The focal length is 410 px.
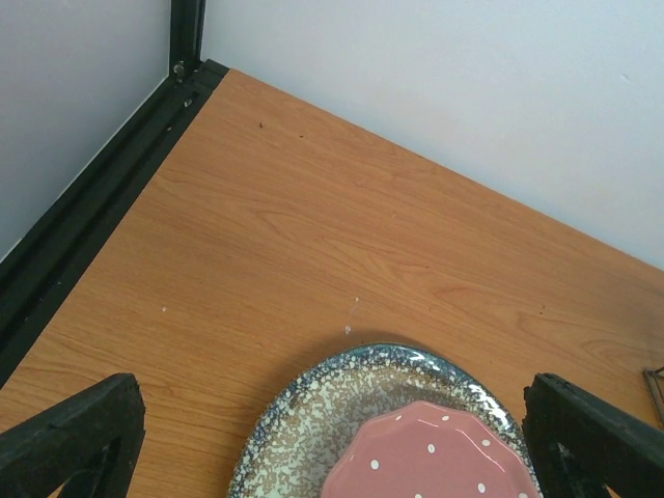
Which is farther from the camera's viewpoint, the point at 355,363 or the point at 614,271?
the point at 614,271

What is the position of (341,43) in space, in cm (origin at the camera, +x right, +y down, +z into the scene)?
(1.5, -24.3, 47.3)

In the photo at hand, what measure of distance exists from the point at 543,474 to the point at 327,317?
0.961 ft

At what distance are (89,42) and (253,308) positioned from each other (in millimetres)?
271

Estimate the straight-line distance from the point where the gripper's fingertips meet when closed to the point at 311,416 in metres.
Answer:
0.24

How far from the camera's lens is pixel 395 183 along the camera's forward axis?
19.94 inches

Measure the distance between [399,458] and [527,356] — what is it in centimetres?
20.8

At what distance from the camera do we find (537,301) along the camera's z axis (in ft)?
1.60

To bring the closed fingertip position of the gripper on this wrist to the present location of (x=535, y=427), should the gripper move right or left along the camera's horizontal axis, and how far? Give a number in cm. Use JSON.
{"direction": "right", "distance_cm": 4.5}

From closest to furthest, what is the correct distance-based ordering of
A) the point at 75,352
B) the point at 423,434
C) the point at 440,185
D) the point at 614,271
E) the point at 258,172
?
the point at 75,352, the point at 423,434, the point at 258,172, the point at 440,185, the point at 614,271

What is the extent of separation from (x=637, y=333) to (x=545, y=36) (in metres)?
0.39

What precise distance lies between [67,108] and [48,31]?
7.2cm

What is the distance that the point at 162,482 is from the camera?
26.6cm

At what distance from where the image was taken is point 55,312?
0.30m

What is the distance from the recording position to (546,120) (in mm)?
488

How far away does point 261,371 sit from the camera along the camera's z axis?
32.8 cm

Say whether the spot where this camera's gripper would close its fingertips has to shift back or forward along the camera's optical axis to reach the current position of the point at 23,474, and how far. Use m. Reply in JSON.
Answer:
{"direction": "back", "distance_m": 0.035}

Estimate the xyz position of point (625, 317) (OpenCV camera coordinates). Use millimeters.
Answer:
(391, 90, 529)

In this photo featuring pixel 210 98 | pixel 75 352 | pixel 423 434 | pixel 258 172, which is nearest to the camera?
pixel 75 352

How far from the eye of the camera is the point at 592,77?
439mm

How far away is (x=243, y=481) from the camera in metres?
0.27

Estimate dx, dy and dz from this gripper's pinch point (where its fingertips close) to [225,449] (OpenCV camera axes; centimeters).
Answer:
(-7.5, 10.8, 19.4)

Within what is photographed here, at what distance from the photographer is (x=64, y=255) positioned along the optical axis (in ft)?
1.11

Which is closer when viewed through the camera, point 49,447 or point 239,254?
point 49,447

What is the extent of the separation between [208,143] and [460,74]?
29.8 centimetres

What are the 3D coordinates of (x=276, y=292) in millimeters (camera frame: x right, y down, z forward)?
(-47, 38, 370)
